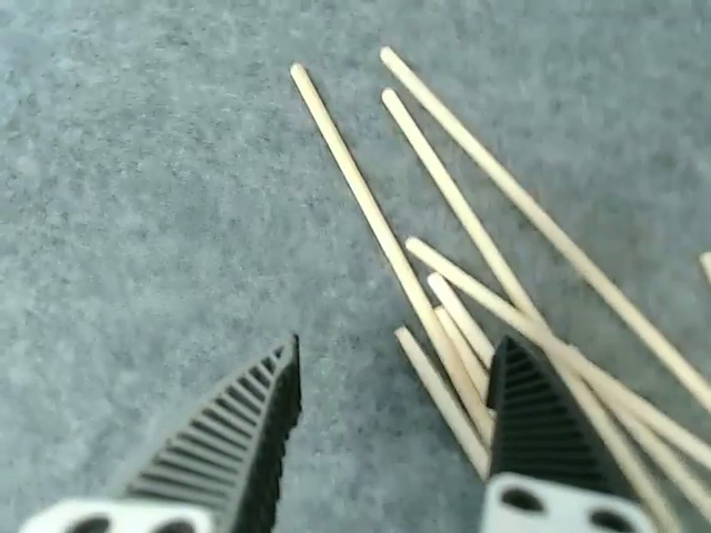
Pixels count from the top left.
am i right that the spot at (516,404) is further from camera than the spot at (334,364)
(Y/N)
=> N.
distance from camera to the chopsticks at (462,209) (inches)? Reply in plain English.
=> Close to 7.3 inches.
please estimate depth for the spot at (607,339)
[inches] Reply in plain English.
=> I'd estimate 6.9 inches.
Can you measure the spot at (437,323) to the chopsticks at (462,209) (inches)? Reply in plain English.
=> About 1.7 inches.
